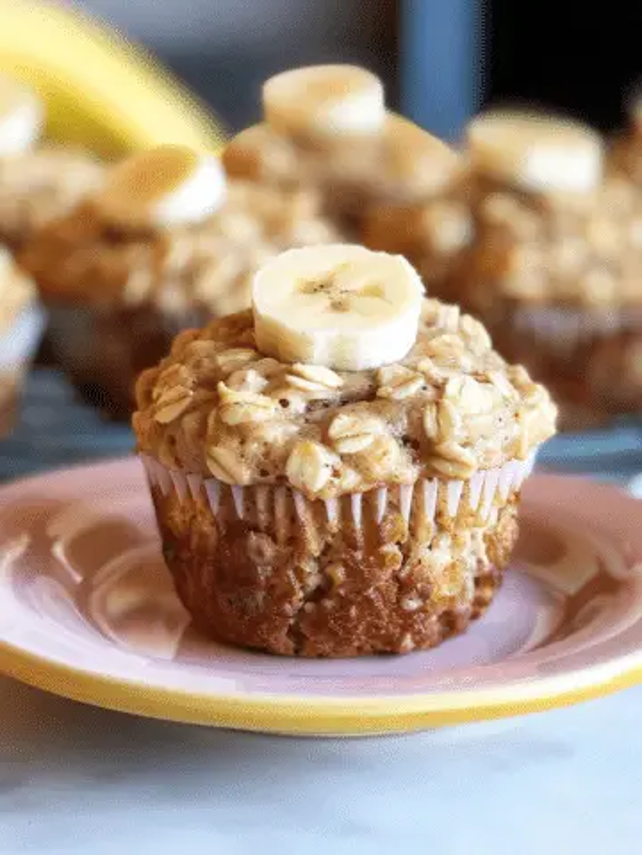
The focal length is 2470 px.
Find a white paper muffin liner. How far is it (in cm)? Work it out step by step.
Location: (355, 504)
Edges: (152, 487), (516, 490)
Span in the image = √((516 - 152)² + (490 - 487)²) = 364 px
Physical span ≈ 6.4 cm
Distance = focal length · physical span / span in the image = 2470 · 6.4 / 364 = 43.4 cm
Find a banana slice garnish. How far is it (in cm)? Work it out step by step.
Location: (337, 307)
Edges: (254, 305), (419, 309)
Span in the image = √((419 - 254)² + (309 - 305)²) = 165 px
Physical span ≈ 3.0 cm
Distance = focal length · physical span / span in the image = 2470 · 3.0 / 165 = 44.9 cm
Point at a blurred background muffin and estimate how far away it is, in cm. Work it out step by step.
Location: (156, 260)
Edges: (52, 335), (309, 193)
Span in the image = √((309 - 52)² + (335 - 193)²) = 294 px
Physical span ≈ 7.2 cm
Distance = focal length · physical span / span in the image = 2470 · 7.2 / 294 = 60.5 cm
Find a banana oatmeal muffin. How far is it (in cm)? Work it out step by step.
Location: (337, 462)
Edges: (295, 654), (384, 255)
Span in the image = √((384 - 295)² + (654 - 255)²) = 409 px
Physical span ≈ 7.3 cm
Distance = focal length · physical span / span in the image = 2470 · 7.3 / 409 = 44.1 cm
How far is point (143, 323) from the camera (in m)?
0.595
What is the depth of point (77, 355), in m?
0.619
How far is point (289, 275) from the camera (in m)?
0.451
